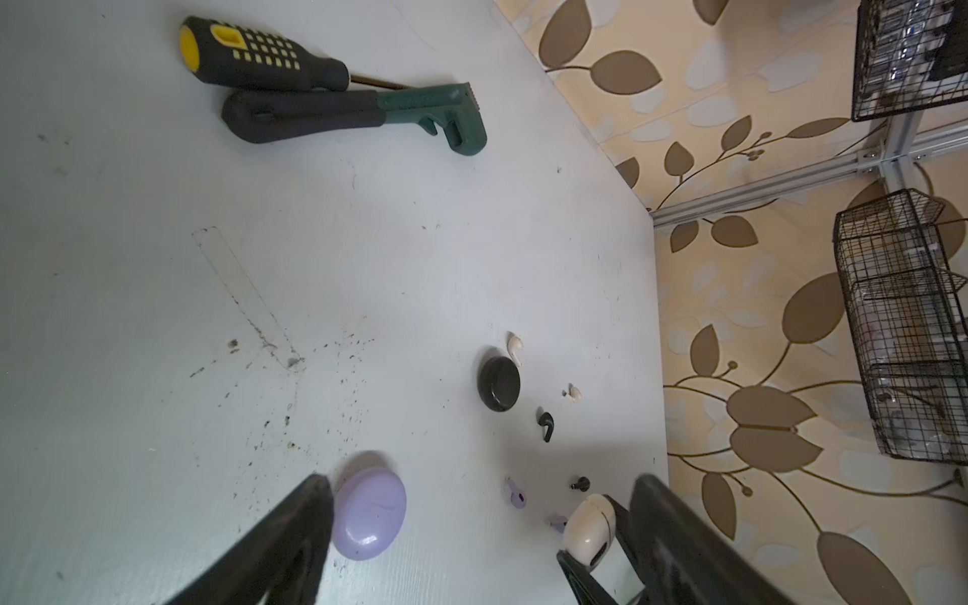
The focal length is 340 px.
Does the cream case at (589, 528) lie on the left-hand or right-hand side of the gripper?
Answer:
Right.
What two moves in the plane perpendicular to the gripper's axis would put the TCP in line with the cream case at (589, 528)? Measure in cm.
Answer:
Right 7.4 cm and down 14.7 cm.
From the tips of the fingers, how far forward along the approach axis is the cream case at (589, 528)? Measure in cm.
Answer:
8.0 cm.
